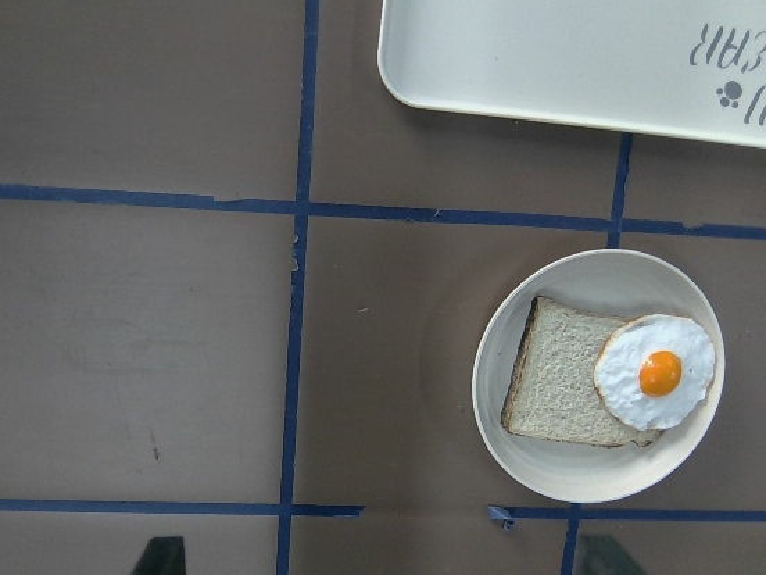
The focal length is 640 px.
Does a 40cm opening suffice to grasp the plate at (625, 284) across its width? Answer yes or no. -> yes
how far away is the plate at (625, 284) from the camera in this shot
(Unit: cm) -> That's 49.2cm.
